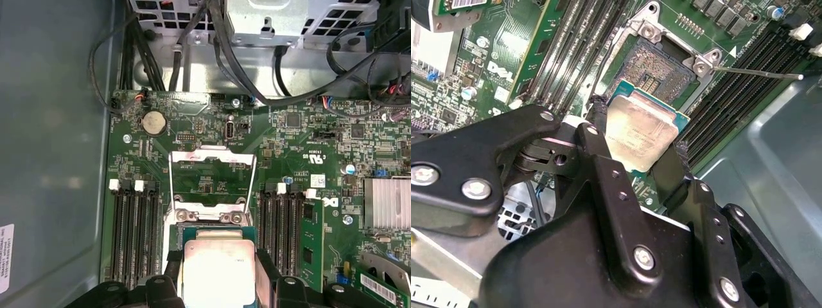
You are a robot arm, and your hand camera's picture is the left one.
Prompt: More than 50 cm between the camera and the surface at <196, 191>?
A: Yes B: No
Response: B

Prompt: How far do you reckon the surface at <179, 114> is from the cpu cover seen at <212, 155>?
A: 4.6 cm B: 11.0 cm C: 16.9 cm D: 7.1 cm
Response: A

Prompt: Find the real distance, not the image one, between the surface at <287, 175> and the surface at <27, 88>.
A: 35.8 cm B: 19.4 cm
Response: B

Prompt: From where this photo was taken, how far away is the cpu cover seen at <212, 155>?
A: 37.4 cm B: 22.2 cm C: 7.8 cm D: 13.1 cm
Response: B

